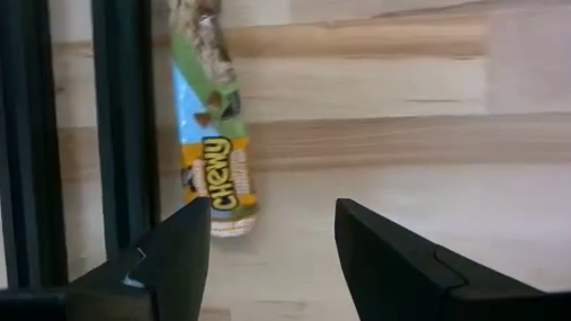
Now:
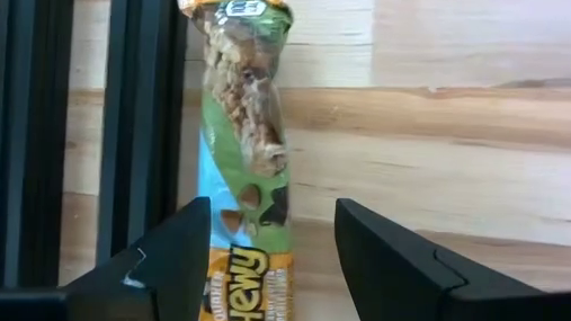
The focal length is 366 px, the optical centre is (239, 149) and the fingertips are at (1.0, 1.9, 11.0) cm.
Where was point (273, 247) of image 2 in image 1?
[233, 134]
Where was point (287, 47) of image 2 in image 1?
out of view
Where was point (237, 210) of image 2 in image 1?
[205, 112]
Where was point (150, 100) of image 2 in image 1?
[129, 42]
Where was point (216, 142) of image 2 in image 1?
[184, 65]
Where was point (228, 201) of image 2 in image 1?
[197, 107]
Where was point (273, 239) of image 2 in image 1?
[232, 128]
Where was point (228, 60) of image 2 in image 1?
[185, 4]
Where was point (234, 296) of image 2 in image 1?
[210, 175]
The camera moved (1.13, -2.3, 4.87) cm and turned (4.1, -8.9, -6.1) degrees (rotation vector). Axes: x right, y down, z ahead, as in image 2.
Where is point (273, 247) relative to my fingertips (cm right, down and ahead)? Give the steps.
Match in image 1: (233, 134)
Lens distortion: small
With the camera's turn undone = (233, 134) rotated by (-4.1, 8.9, 6.1) degrees = (290, 163)
Shift in y = 163 − 247 = -84 px
Pixels from centre = 163 − 149 = 14 px
Depth = (focal length × move down − pixels from centre × move ahead) / shift = (366 × (-2.3) − 14 × 4.87) / (-84) = (-841.8 − 68.18) / (-84) = -909.98 / (-84) = 10.8 cm
Right of the camera = (x − centre x) × depth / focal length = (273 − 239) × 10.8 / 366 = 1.0 cm
Down from the camera = (y − centre y) × depth / focal length = (247 − 149) × 10.8 / 366 = 2.9 cm
From the fingertips = (right, down, depth) − fingertips = (1.0, 2.9, 10.8) − (1.0, 1.9, 11.0) = (0.0, 1.0, -0.2) cm
Is that point where the fingertips would close? yes
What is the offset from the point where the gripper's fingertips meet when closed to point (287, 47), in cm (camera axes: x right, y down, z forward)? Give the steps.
Match in image 1: out of view, so can't triangulate
Depth by eye ≈ 12.6 cm
Right of the camera = (x − centre x) × depth / focal length = (287 − 239) × 12.6 / 366 = 1.7 cm
Down from the camera = (y − centre y) × depth / focal length = (47 − 149) × 12.6 / 366 = -3.5 cm
From the fingertips = (right, down, depth) − fingertips = (1.7, -3.5, 12.6) − (1.0, 1.9, 11.0) = (0.7, -5.4, 1.6) cm
Is that point where the fingertips would close? no
